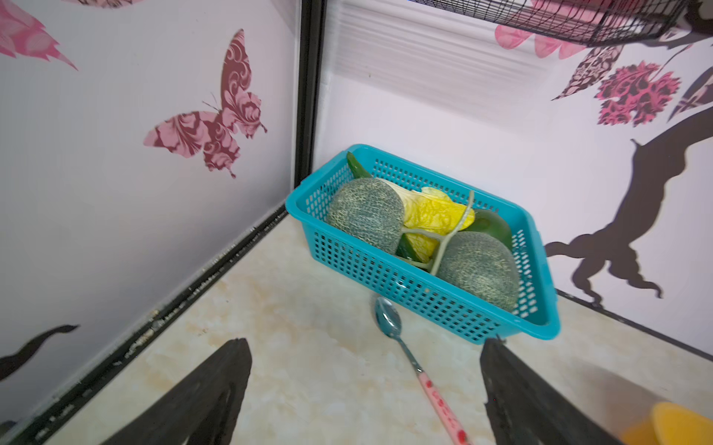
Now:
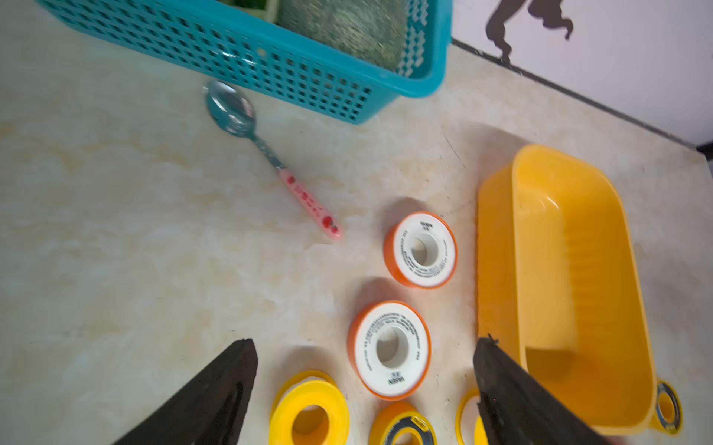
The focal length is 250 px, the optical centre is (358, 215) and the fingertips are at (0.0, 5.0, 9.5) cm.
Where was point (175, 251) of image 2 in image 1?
[340, 428]
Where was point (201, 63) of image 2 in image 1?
[378, 286]
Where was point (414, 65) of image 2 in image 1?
[529, 311]
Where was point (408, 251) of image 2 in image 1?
out of view
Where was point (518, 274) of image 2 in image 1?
out of view
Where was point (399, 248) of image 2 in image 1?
out of view
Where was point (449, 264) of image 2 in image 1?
out of view
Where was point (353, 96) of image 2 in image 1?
[483, 325]
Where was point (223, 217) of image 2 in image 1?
[375, 406]
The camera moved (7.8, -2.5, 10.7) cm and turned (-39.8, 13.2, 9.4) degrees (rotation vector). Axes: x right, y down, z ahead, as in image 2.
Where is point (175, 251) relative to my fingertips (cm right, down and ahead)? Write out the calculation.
In image 1: (340, 428)
Lens distortion: small
Without the rotation = (340, 428) rotated by (39.8, -13.2, -9.4) degrees = (305, 224)
Disparity in x = 305 - 175 = 130 px
Pixels from centre = 305 - 358 = -53 px
Depth = (focal length * move right - pixels from centre * move ahead) / disparity = (250 * 7.8 - (-53) * 10.7) / 130 = (1950 - (-567.1)) / 130 = 2517.1 / 130 = 19.4 cm
Right of the camera = (x - centre x) * depth / focal length = (175 - 358) * 19.4 / 250 = -14.2 cm
Down from the camera = (y - centre y) * depth / focal length = (251 - 215) * 19.4 / 250 = 2.8 cm
From the fingertips = (right, down, depth) - fingertips = (-14.2, 2.8, 19.4) - (0.0, 5.0, 9.5) = (-14.2, -2.2, 9.9) cm
Is that point where the fingertips would close? no
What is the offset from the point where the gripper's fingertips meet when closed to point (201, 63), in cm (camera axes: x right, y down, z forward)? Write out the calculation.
In image 1: (378, 286)
Lens distortion: small
Without the rotation = (378, 286) rotated by (39.8, -13.2, -9.4) degrees = (314, 104)
Disparity in x = 314 - 201 = 113 px
Pixels from centre = 314 - 358 = -44 px
Depth = (focal length * move right - pixels from centre * move ahead) / disparity = (250 * 7.8 - (-44) * 10.7) / 113 = (1950 - (-470.8)) / 113 = 2420.8 / 113 = 21.4 cm
Right of the camera ~ -13.5 cm
Down from the camera ~ -12.2 cm
From the fingertips = (right, down, depth) - fingertips = (-13.5, -12.2, 21.4) - (0.0, 5.0, 9.5) = (-13.5, -17.2, 11.9) cm
Is that point where the fingertips would close? no
